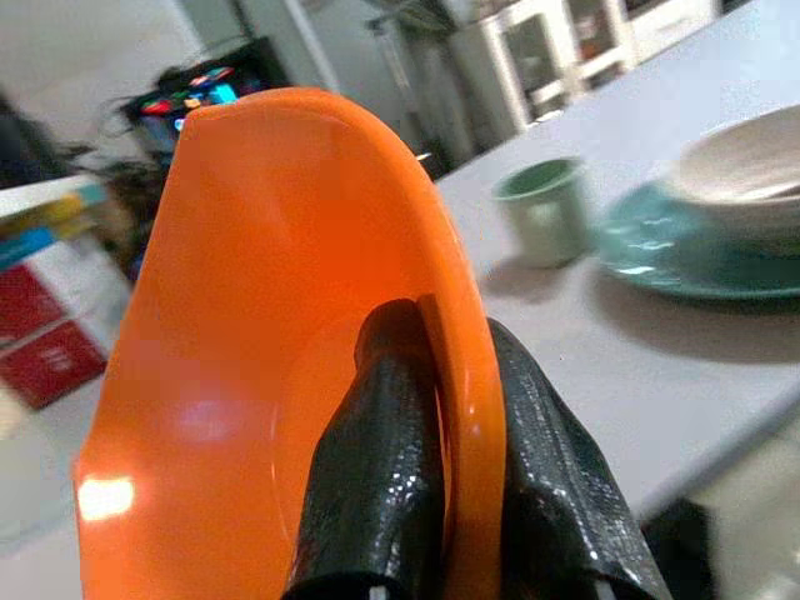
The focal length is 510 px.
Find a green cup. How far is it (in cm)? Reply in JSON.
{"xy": [543, 206], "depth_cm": 43.2}
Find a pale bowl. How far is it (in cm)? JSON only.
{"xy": [744, 158], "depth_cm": 36.7}
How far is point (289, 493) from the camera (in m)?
0.165
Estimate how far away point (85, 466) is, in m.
0.184
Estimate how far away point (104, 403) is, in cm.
18.6
